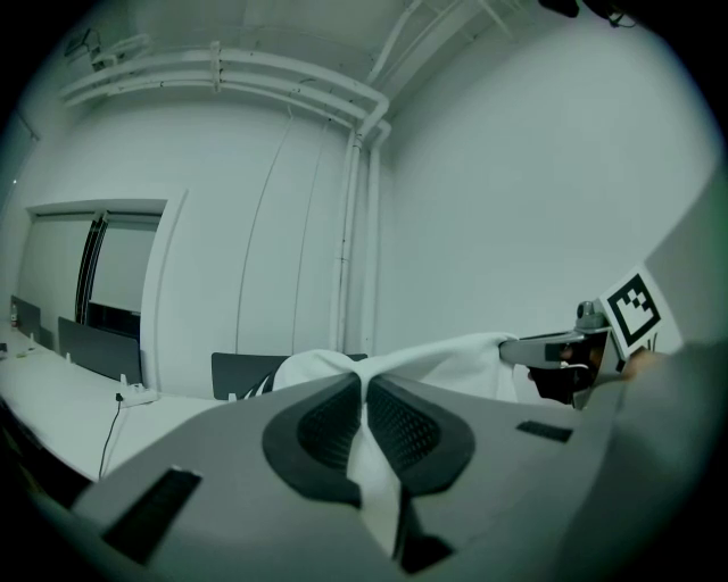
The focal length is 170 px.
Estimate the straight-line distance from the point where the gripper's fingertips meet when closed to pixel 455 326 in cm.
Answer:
85.8

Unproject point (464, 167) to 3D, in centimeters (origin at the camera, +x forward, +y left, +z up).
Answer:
(79.8, -59.3, 71.9)

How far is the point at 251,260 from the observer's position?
2.704 feet

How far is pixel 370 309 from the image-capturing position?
104.8 cm

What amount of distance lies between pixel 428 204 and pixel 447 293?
621mm

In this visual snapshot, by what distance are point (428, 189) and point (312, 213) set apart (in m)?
0.80

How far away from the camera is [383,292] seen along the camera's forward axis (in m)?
1.20

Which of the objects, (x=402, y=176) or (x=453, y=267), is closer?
(x=453, y=267)

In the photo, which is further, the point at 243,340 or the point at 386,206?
the point at 386,206

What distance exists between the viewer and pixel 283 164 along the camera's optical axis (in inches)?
36.77

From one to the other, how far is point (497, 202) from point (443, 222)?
332 millimetres

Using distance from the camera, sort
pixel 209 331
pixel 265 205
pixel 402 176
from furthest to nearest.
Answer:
pixel 402 176 → pixel 265 205 → pixel 209 331

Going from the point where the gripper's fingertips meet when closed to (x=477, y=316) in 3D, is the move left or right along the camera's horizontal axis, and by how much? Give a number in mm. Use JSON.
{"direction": "right", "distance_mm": 529}

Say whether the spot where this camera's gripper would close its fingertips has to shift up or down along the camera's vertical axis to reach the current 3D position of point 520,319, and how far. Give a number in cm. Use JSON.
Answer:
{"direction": "down", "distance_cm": 7.0}

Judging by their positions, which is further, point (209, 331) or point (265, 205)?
point (265, 205)

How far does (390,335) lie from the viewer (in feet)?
3.92

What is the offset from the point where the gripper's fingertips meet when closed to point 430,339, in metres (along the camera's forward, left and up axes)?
(0.831, -0.381, -0.236)

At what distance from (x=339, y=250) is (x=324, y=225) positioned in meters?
0.21

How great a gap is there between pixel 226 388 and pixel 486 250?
1370 millimetres

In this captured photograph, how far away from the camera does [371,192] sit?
1.19 meters

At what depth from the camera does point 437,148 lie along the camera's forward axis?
38.19 inches

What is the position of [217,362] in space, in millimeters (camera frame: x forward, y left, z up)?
(599, 651, -324)

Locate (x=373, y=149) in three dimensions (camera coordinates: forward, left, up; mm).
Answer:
(1264, -89, 1237)

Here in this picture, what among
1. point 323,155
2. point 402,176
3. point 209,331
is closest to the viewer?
point 209,331

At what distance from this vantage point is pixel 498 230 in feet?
2.14

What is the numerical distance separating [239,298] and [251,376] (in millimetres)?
398

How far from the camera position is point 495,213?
0.67 meters
